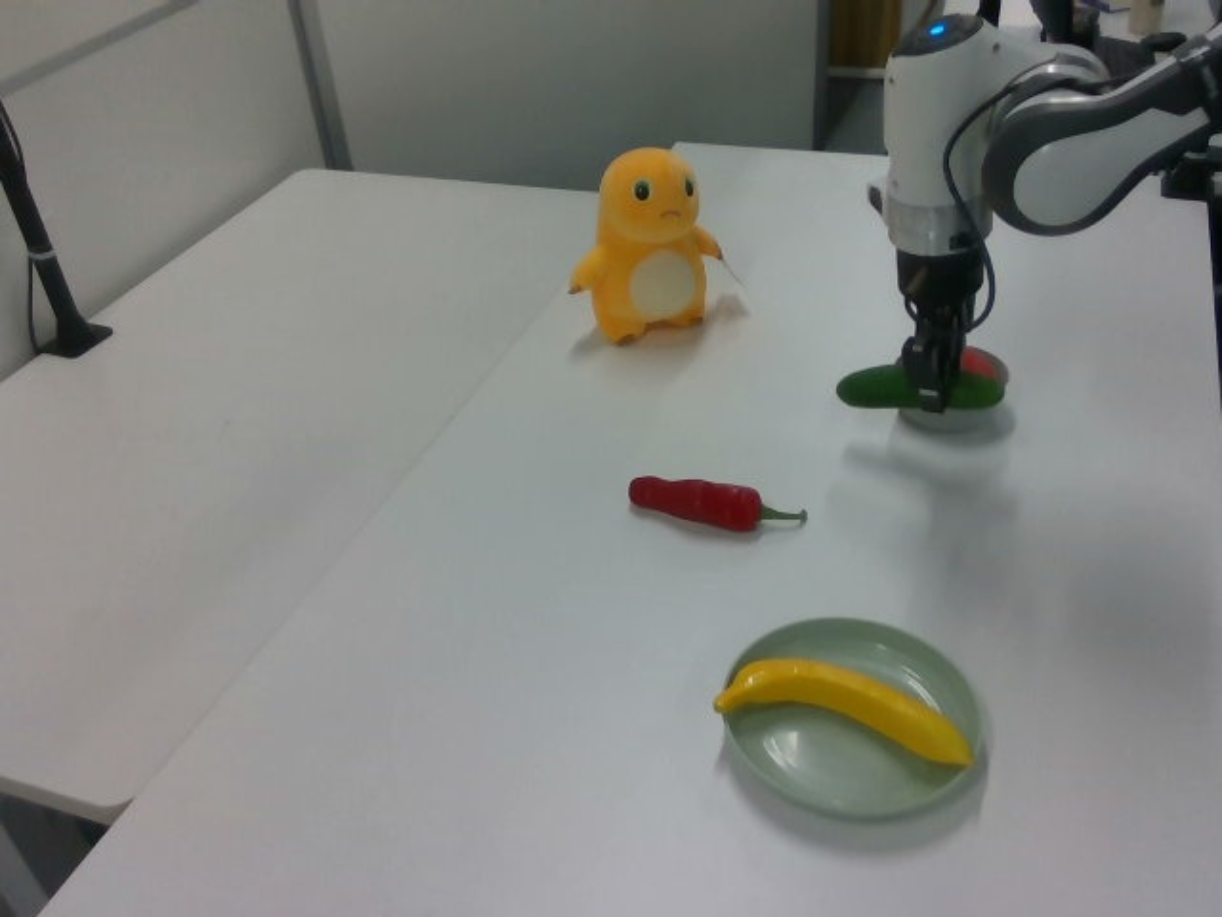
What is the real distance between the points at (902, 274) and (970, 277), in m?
0.06
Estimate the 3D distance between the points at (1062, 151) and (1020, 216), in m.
0.06
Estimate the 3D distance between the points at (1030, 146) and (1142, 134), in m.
0.07
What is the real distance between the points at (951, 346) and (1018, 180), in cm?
24.2
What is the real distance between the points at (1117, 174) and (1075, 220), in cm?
4.2
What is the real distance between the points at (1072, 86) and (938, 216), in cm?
14.6
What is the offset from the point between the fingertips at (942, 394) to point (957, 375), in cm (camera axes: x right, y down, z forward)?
1.6, -1.9, 0.4
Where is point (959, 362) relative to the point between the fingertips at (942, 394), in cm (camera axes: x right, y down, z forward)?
1.5, -3.1, -0.7
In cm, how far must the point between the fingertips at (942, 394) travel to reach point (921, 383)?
7.3
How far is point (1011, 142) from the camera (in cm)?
84.8
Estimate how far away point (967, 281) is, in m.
1.02
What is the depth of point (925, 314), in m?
1.04
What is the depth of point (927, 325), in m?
1.04
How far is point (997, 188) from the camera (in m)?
0.87
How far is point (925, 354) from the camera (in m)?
1.03
